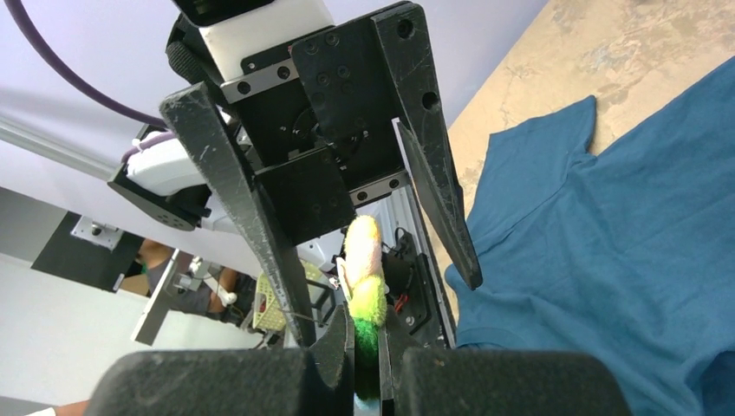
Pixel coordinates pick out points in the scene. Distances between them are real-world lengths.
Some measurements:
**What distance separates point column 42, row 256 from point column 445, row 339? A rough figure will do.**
About 1233 mm

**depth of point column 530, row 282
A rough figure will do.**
About 423 mm

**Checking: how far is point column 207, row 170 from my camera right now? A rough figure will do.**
About 161 mm

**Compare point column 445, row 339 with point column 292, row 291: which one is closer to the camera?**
Point column 292, row 291

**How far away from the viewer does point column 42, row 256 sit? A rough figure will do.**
About 1102 mm

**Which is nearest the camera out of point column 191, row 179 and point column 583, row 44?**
Point column 191, row 179

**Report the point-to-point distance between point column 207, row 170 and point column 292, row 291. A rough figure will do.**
About 64 mm

